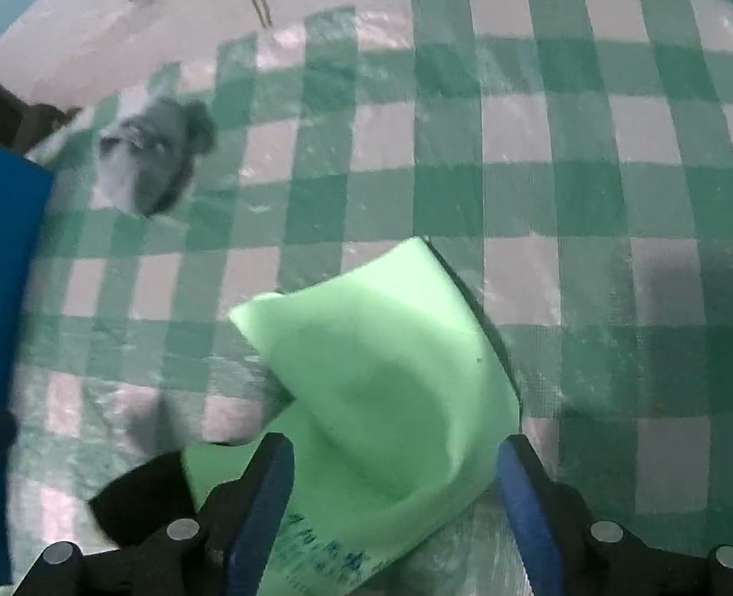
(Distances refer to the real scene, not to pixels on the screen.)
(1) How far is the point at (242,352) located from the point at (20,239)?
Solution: about 206 millimetres
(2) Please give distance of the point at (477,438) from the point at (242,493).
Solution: about 85 millimetres
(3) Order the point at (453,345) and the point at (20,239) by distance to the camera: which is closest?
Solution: the point at (453,345)
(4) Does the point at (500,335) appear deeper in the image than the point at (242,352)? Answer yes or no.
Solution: no
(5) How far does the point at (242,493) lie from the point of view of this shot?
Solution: about 88 millimetres
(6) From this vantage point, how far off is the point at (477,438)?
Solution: about 143 millimetres
